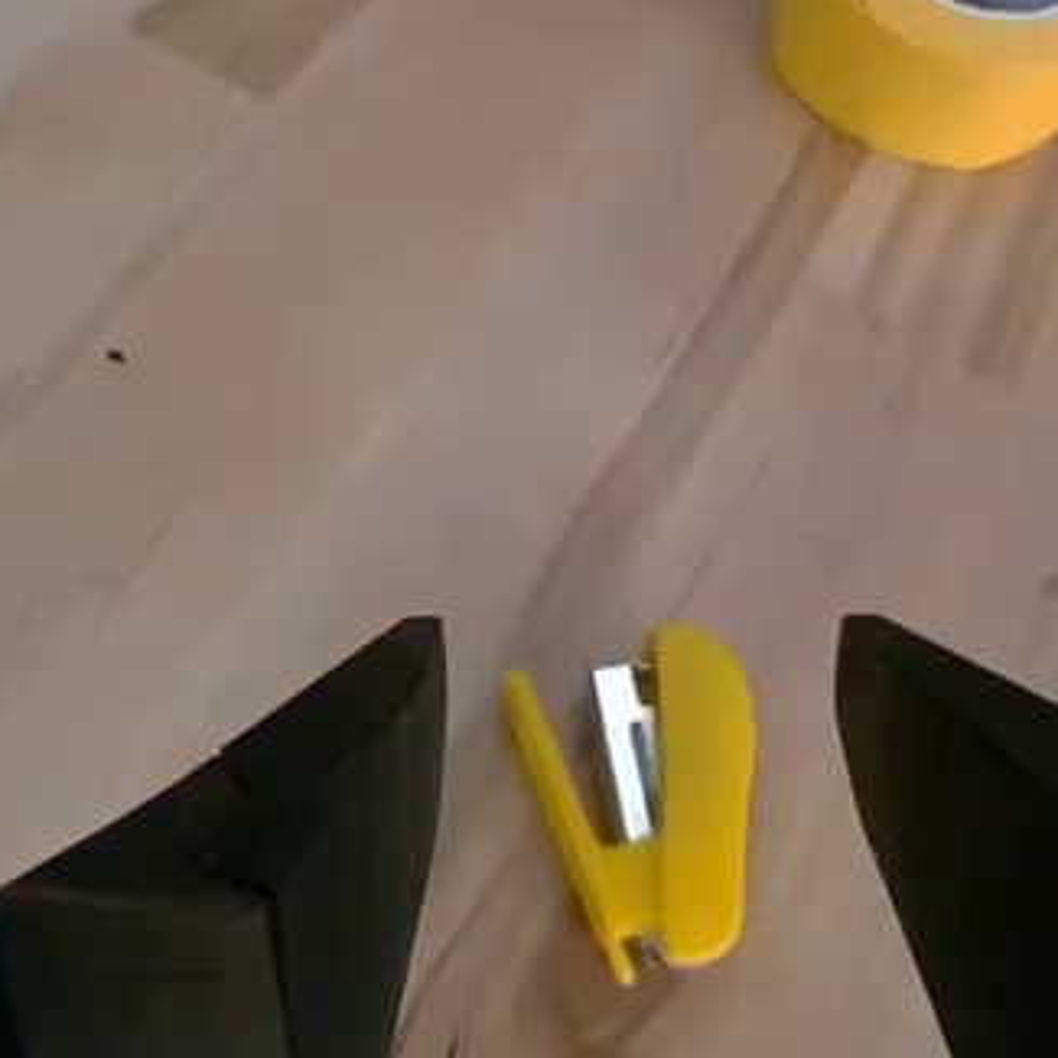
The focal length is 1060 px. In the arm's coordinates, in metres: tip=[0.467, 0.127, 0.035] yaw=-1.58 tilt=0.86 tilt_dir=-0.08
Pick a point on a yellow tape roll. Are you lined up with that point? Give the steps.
Yellow tape roll: pixel (981, 17)
Spot straight below the gripper: (611, 740)
Offset right in the picture ≈ 0.060 m
Offset up in the picture ≈ 0.114 m
Picture right, in the arm's axes = (cos(yaw), sin(yaw)) = (cos(-1.58), sin(-1.58)) = (-0.009, -1.000)
Picture up, in the arm's axes = (-sin(yaw), cos(yaw)) = (1.000, -0.009)
Move = offset right × picture right + offset up × picture up = 0.060 × (-0.009, -1.000) + 0.114 × (1.000, -0.009) = (0.113, -0.061) m
Target = tip + move = (0.467, 0.127) + (0.113, -0.061) = (0.580, 0.066) m
Length of the move = √(0.113² + (-0.061)²) = 0.128 m
Lined up (within 0.02 m)? 0.128 ≥ 0.02, so no
